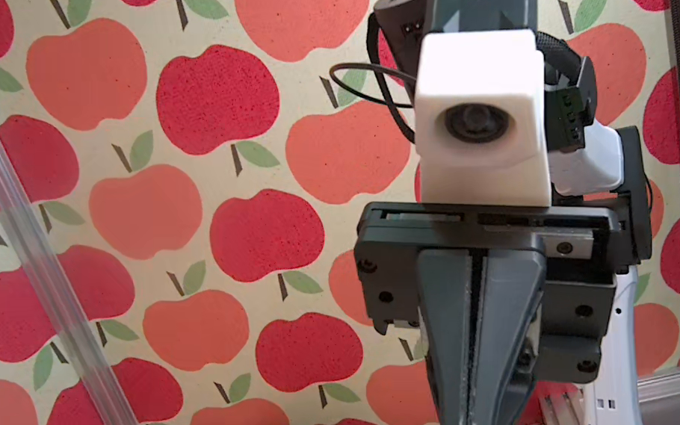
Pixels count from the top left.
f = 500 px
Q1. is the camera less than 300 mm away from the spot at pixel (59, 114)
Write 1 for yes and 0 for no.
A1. 0

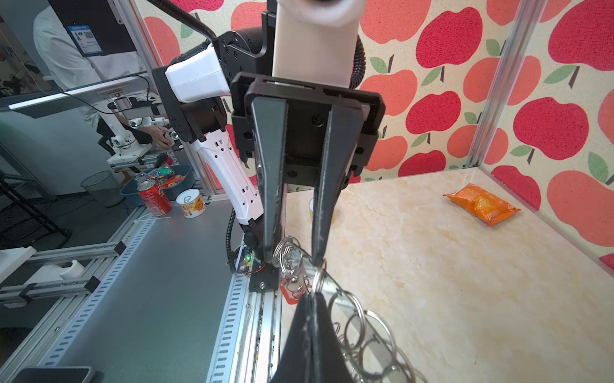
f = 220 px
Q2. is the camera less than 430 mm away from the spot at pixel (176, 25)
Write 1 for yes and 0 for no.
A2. 0

